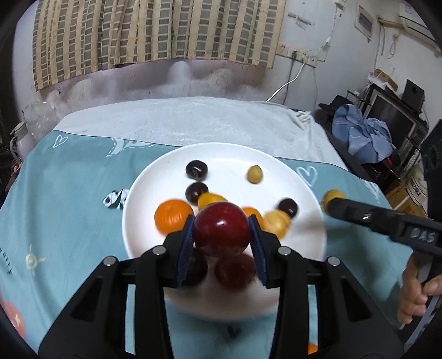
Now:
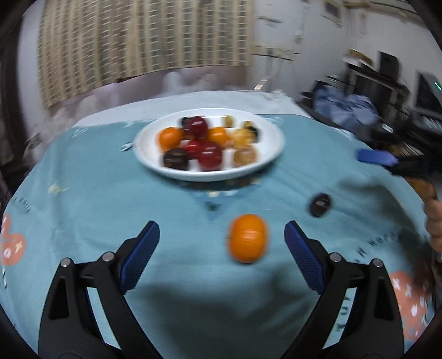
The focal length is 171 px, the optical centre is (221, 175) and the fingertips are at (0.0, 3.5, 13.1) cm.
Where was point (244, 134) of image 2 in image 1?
[282, 225]
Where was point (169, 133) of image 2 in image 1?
[174, 216]
